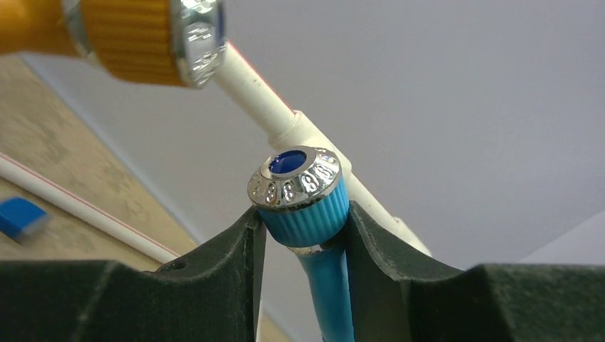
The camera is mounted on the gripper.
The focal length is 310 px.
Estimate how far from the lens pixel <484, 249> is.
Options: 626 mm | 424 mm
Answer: 626 mm
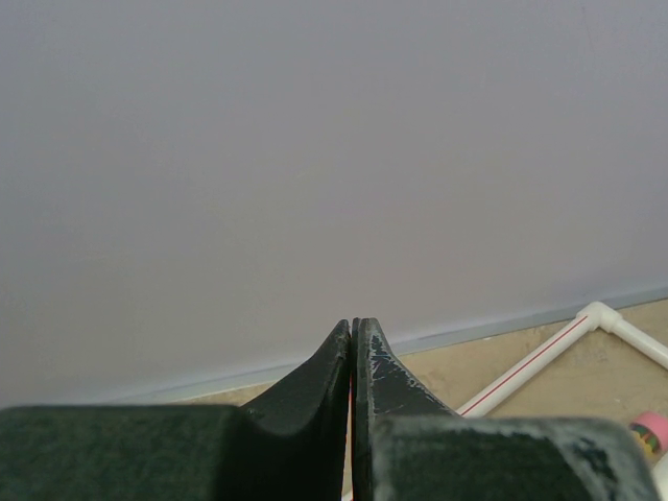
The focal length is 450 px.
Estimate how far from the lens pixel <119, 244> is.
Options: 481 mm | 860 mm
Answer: 481 mm
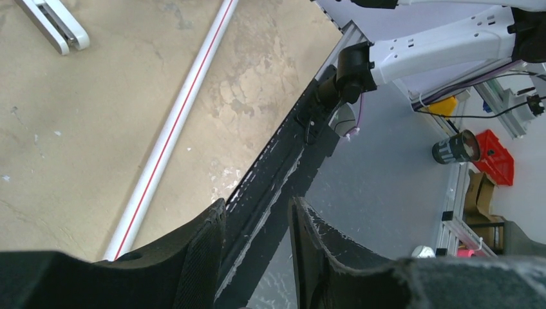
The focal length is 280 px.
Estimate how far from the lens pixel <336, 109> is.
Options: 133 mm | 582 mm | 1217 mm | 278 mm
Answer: 582 mm
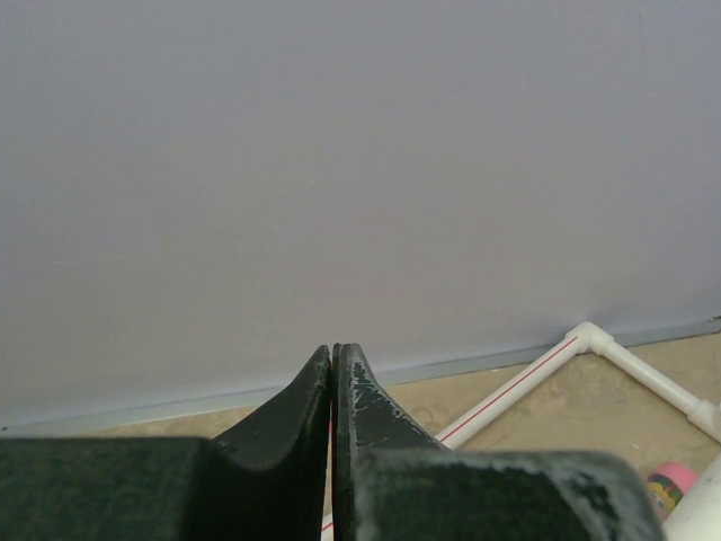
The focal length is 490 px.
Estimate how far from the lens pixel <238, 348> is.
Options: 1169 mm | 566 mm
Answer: 566 mm
